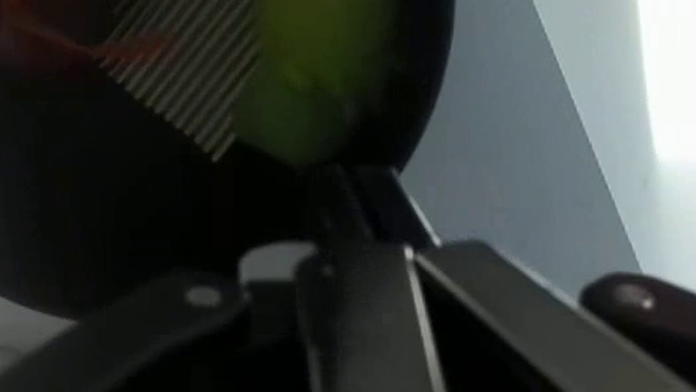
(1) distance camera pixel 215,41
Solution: 11.3 in.
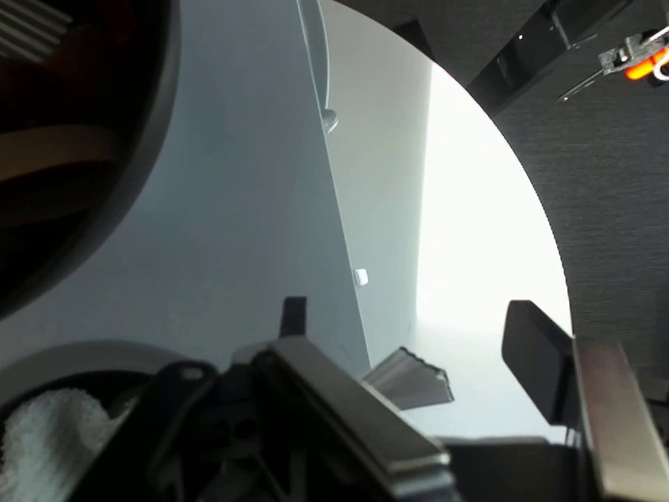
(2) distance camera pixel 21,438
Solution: 6.9 in.
